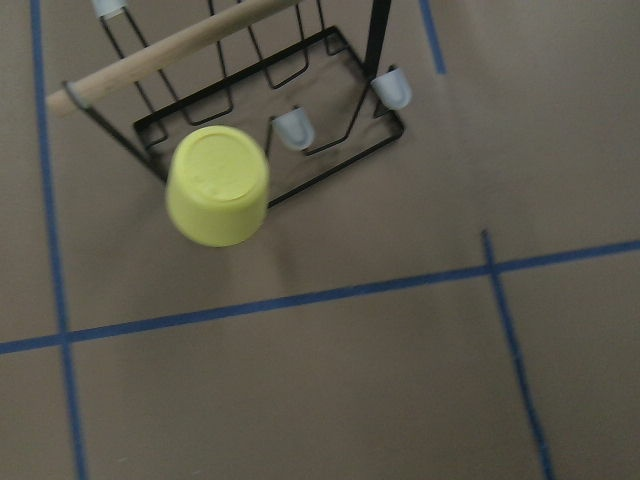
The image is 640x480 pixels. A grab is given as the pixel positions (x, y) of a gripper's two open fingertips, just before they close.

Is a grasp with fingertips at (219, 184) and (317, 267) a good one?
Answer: No

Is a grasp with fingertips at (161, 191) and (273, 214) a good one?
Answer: Yes

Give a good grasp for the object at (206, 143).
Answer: [[164, 222], [253, 126]]

